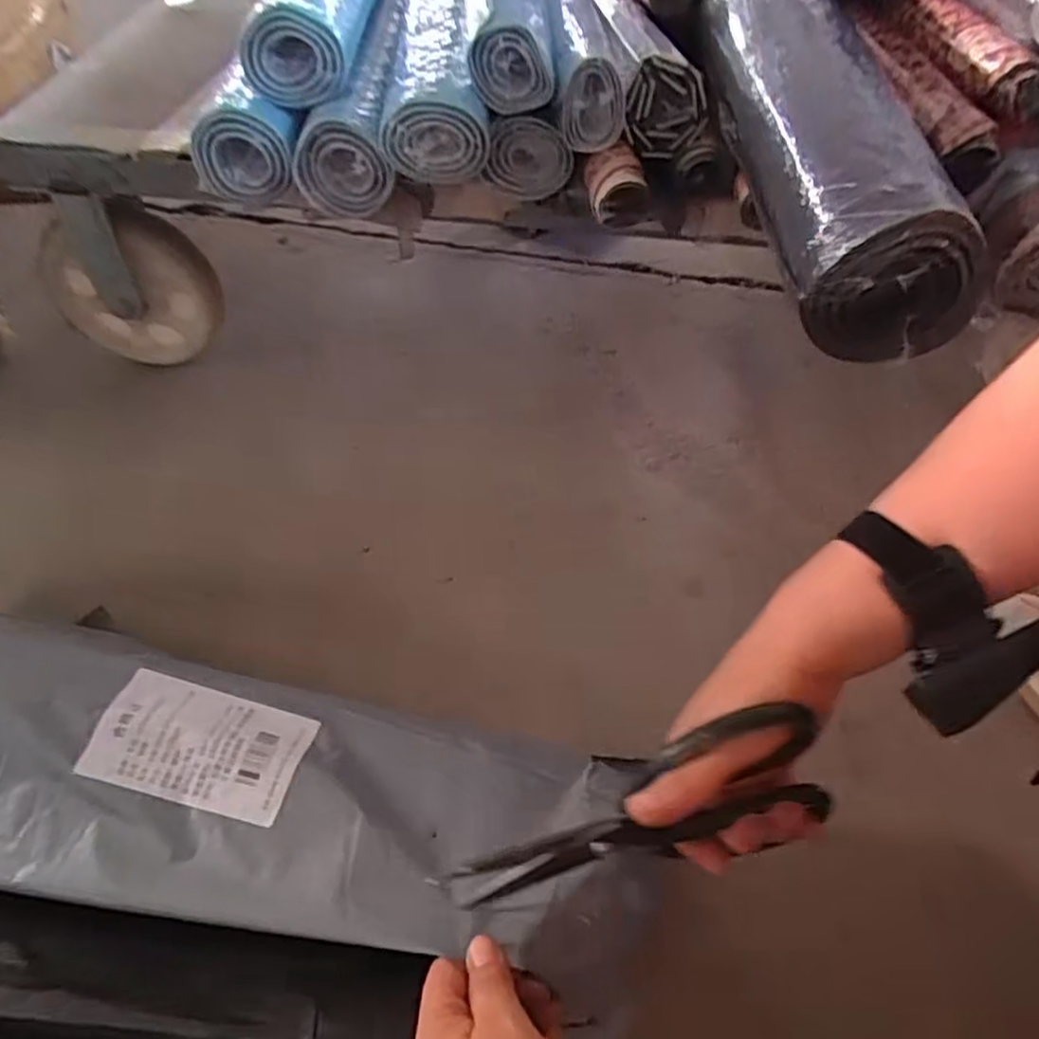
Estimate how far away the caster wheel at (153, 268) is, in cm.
83.2
